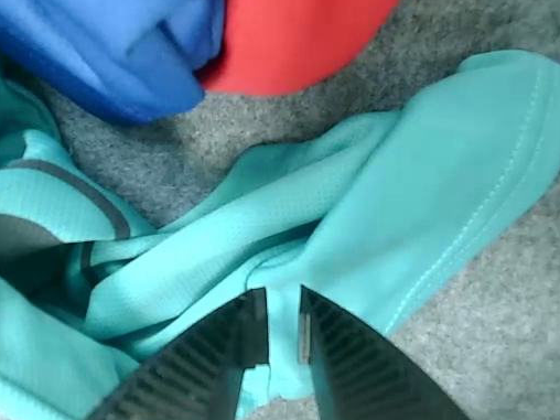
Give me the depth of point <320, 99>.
Its depth is about 152 mm.
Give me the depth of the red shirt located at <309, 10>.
Its depth is about 106 mm.
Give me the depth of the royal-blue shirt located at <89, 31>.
Its depth is about 85 mm.
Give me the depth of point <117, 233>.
Its depth is about 129 mm.
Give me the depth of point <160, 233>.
Its depth is about 138 mm.
